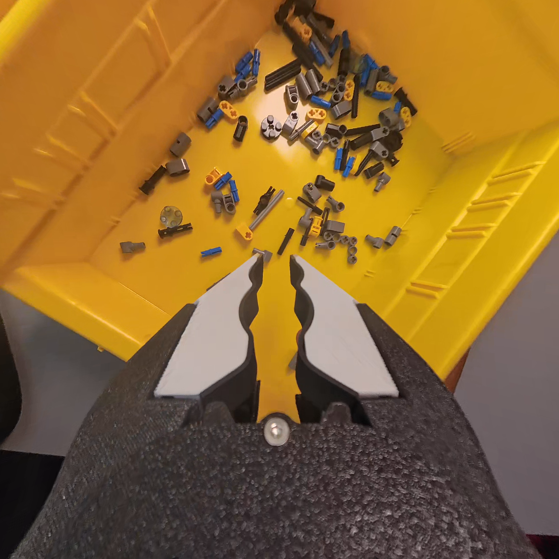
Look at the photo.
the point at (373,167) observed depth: 0.192 metres
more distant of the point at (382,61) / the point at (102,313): the point at (382,61)
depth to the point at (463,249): 0.147 metres
